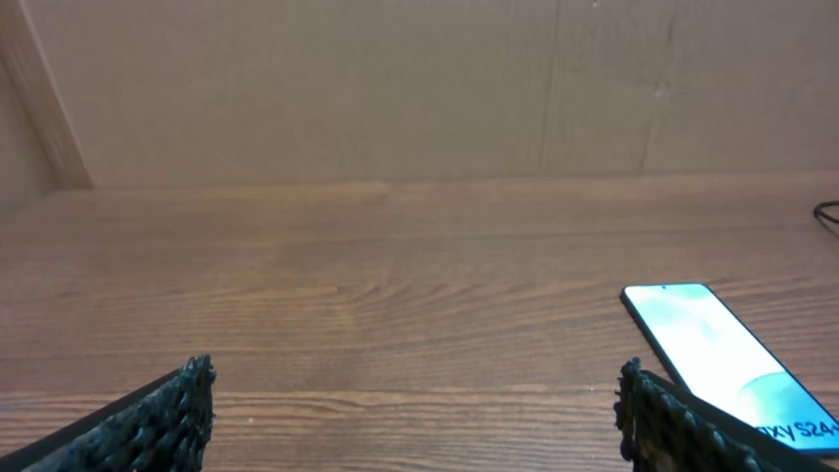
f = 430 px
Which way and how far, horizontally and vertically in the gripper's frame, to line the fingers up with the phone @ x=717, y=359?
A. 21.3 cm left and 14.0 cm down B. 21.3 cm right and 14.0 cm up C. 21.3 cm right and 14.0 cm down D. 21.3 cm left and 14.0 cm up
C. 21.3 cm right and 14.0 cm down
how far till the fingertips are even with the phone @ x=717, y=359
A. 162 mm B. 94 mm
A. 162 mm
